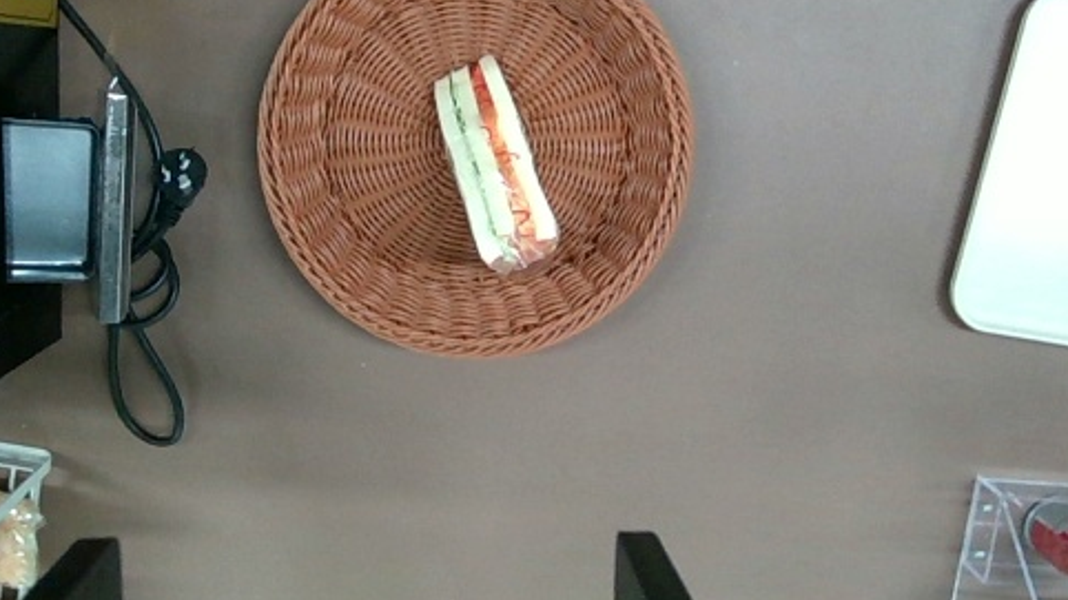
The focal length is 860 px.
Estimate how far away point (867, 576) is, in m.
0.691
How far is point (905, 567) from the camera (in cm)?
69.0
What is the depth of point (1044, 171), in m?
0.643
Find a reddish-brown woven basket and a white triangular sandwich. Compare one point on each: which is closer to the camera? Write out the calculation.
Reddish-brown woven basket: pixel (342, 140), depth ≈ 61.8 cm
White triangular sandwich: pixel (497, 167), depth ≈ 54.2 cm
Depths: 54.2 < 61.8
Closer: white triangular sandwich
